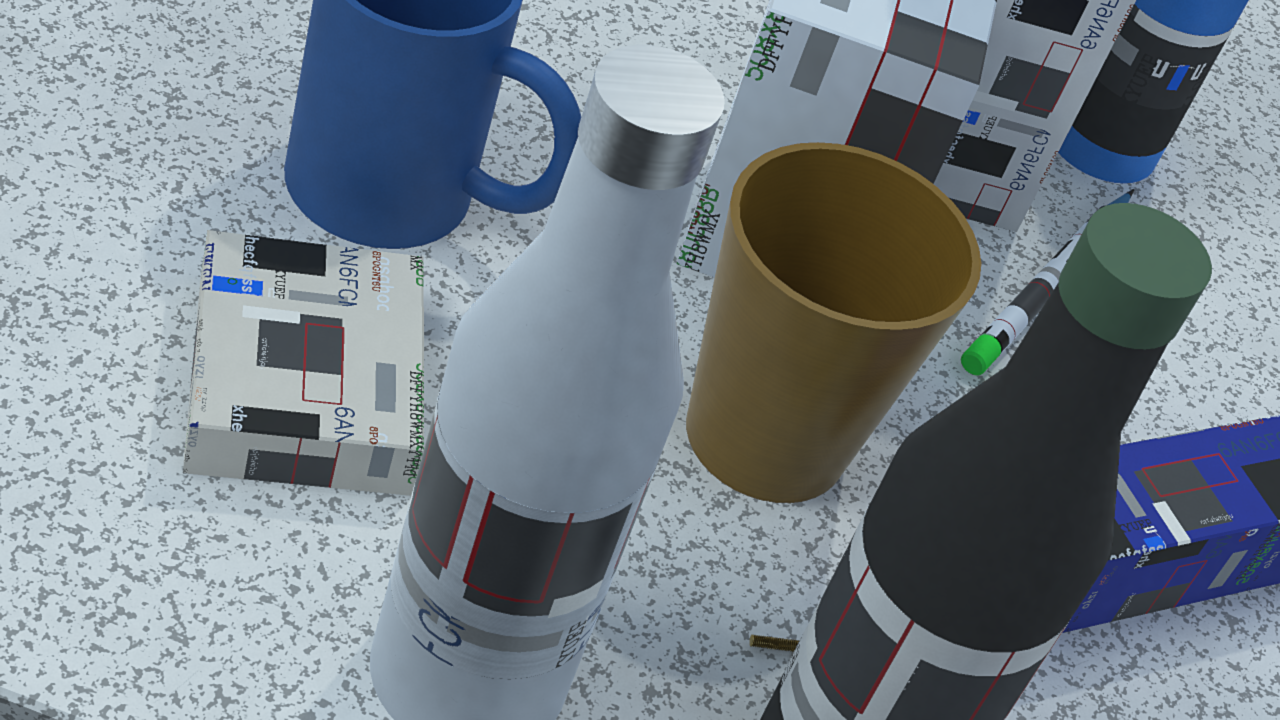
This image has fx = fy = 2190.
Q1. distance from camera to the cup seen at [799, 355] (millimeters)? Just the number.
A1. 666

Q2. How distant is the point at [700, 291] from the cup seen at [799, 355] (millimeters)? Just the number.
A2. 127

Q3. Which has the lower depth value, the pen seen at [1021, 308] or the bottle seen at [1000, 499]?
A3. bottle

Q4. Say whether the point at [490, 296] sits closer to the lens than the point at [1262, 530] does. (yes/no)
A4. yes

